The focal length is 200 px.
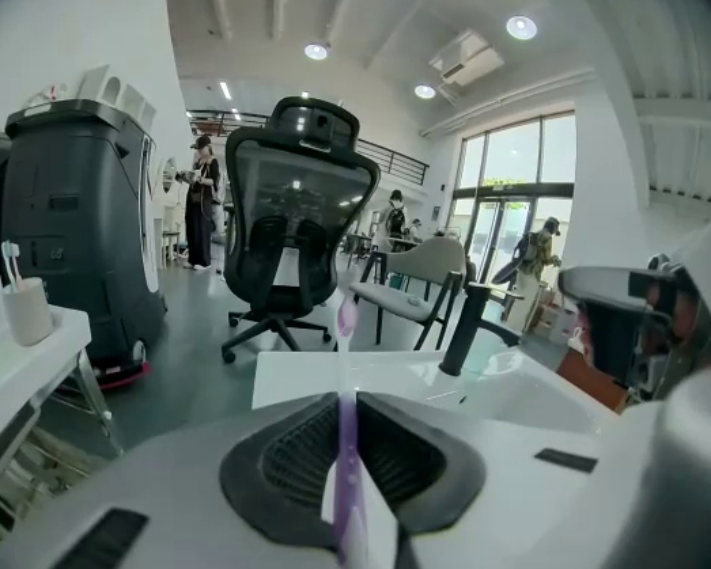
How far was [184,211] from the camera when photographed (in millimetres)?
2347

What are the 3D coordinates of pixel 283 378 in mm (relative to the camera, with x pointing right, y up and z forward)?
(-100, -132, 260)

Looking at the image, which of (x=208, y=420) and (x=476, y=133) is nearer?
(x=208, y=420)

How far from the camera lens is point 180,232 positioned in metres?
2.11

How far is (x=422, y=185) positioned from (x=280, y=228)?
635.5 centimetres

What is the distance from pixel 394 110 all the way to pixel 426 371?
22.926 ft

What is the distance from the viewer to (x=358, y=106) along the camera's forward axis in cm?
474.9

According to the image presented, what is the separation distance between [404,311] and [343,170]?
571 mm

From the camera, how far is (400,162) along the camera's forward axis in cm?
555.4

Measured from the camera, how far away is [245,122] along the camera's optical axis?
4.24 m

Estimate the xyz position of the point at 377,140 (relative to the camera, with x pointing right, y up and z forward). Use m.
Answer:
(0.657, 4.173, 5.255)

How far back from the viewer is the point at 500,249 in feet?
13.56

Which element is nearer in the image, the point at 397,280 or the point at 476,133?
the point at 397,280

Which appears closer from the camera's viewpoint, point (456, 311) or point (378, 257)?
point (378, 257)

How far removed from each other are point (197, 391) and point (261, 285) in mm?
506

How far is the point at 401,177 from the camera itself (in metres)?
5.71

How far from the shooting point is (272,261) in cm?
72.1
